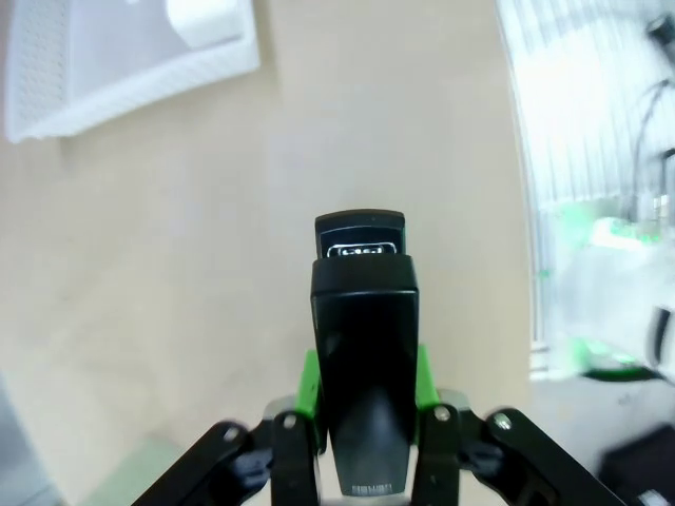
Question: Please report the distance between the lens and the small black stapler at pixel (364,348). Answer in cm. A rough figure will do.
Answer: Roughly 10 cm.

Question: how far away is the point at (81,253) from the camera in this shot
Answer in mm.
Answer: Roughly 300 mm.

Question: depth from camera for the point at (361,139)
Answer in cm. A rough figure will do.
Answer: Roughly 28 cm.

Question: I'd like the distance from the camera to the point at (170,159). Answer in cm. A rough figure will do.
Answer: Roughly 29 cm.

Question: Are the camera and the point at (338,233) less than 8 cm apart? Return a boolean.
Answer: False

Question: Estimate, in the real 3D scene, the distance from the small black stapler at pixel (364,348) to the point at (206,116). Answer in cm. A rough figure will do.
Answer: Roughly 25 cm.

